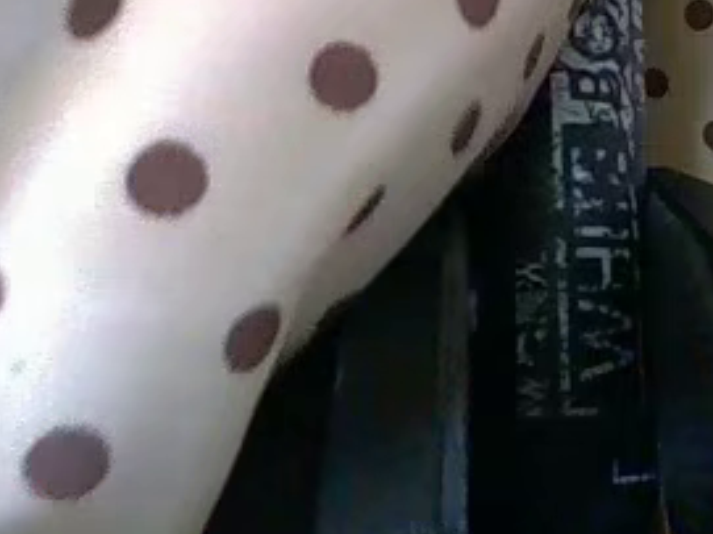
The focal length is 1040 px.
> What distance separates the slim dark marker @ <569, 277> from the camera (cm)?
Depth: 8.5 cm.
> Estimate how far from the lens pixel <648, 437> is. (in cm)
It's roughly 8.4 cm from the lens.
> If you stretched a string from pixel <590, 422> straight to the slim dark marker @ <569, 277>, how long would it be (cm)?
Straight line: 1.2 cm.
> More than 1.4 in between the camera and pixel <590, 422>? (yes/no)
Yes.
